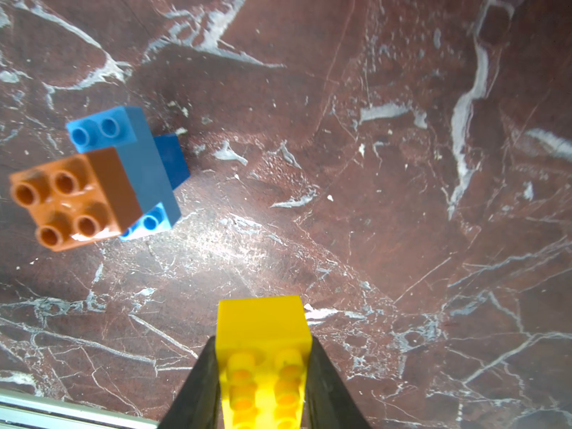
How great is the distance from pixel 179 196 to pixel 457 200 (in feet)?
0.726

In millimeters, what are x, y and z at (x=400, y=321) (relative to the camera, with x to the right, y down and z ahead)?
(109, 96, 246)

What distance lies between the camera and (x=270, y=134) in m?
0.175

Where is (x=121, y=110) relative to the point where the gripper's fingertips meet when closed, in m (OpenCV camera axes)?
(-0.071, -0.096, 0.013)

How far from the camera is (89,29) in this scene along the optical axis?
0.141 metres

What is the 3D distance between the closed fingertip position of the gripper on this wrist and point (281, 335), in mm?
22

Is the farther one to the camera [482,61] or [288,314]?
[482,61]

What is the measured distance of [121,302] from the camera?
0.212 m

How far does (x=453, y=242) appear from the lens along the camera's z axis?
0.220 metres

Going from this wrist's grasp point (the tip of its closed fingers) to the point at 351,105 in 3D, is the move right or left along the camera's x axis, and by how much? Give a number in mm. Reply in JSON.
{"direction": "right", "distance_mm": 55}

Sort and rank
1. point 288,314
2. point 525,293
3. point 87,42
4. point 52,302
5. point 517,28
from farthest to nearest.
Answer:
point 525,293
point 52,302
point 517,28
point 87,42
point 288,314

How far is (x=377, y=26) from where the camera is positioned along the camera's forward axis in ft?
0.522

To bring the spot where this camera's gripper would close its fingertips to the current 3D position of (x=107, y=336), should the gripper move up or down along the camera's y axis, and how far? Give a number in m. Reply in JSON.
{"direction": "down", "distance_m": 0.065}

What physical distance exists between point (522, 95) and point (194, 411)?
0.836 feet

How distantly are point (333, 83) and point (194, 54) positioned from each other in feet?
0.312

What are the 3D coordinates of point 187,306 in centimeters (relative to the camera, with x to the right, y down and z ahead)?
(-9.4, 8.1, 22.0)

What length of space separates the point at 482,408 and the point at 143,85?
451 mm

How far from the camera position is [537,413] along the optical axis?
30.8 centimetres

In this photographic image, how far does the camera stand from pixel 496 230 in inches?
8.64

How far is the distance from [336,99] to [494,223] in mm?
164

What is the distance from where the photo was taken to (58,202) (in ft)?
0.269

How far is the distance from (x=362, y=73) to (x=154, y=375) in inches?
12.79

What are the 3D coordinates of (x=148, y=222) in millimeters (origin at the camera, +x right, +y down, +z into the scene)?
(-77, 4, 127)

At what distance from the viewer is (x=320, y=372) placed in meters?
0.076

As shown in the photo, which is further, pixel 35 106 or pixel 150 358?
pixel 150 358

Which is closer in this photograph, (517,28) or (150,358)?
(517,28)

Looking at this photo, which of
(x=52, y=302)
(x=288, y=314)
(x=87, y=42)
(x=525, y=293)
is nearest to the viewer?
(x=288, y=314)
